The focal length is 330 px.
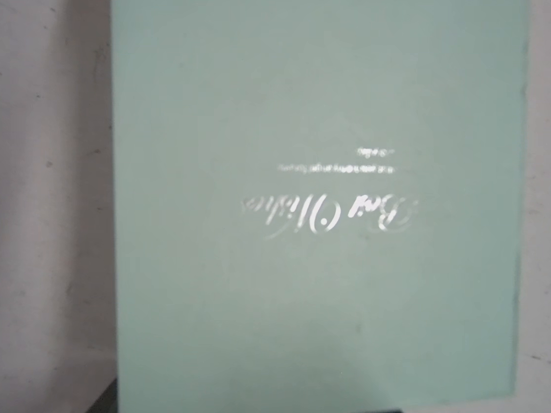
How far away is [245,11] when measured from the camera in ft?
0.21

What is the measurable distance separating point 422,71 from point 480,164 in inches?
0.96

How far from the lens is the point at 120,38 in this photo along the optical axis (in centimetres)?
5.8

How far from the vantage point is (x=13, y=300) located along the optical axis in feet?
0.27

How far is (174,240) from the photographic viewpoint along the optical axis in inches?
2.47

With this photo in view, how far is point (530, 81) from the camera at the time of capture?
5.15 inches

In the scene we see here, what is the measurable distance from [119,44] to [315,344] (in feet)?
0.23

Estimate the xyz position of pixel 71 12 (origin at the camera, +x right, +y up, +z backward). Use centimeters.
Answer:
(-5.7, 5.1, -8.0)

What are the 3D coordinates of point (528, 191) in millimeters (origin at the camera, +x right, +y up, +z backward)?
(86, 6, -136)

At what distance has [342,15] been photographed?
73 mm

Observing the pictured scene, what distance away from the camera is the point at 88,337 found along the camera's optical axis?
0.09 metres

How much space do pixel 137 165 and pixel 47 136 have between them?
0.145 feet

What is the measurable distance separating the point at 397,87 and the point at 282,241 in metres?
0.04

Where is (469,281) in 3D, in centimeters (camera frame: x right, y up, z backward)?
(4.3, -1.6, -8.7)

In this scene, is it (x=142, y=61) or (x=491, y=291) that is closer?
(x=142, y=61)

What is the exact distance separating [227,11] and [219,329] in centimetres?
6.0

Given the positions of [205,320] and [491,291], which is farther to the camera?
[491,291]

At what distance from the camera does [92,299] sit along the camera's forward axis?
0.09m

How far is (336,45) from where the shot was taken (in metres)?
0.07

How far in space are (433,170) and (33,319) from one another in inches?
4.36
